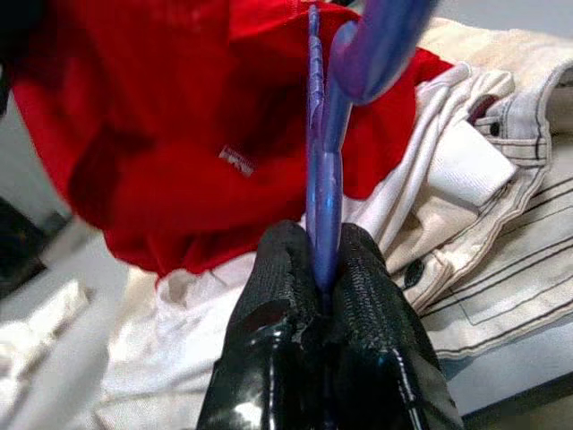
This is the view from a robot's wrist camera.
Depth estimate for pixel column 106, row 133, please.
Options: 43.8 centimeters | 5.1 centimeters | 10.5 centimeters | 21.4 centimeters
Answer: 21.4 centimeters
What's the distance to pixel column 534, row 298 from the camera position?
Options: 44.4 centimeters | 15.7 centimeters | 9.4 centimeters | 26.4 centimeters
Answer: 15.7 centimeters
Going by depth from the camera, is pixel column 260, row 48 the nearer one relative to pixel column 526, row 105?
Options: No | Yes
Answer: No
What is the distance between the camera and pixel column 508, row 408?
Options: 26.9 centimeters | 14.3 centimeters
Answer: 14.3 centimeters
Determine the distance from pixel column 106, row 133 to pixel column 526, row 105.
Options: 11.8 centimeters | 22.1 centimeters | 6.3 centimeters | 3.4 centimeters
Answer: 22.1 centimeters
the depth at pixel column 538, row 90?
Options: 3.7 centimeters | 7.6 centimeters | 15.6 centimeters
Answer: 15.6 centimeters
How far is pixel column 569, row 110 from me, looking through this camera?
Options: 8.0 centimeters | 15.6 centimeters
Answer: 15.6 centimeters
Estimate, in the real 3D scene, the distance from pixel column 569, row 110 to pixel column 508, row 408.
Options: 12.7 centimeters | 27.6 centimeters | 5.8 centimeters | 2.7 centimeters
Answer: 12.7 centimeters
